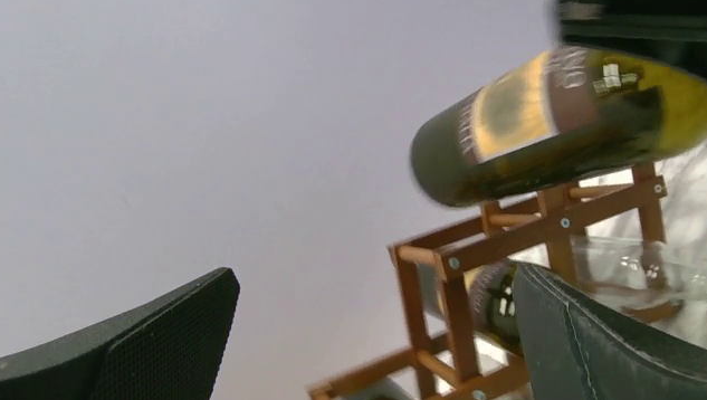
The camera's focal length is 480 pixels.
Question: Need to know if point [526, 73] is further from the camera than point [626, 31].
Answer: Yes

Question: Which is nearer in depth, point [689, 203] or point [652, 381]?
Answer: Point [652, 381]

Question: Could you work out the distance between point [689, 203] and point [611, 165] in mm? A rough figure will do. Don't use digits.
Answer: Three hundred twenty-three millimetres

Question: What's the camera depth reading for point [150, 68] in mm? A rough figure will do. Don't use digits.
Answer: Six hundred forty-eight millimetres

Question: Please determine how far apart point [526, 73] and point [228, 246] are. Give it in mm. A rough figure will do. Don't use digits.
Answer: Five hundred six millimetres

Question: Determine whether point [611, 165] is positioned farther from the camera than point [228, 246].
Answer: No

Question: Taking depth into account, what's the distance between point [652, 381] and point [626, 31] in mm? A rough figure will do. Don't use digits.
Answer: One hundred twenty-five millimetres

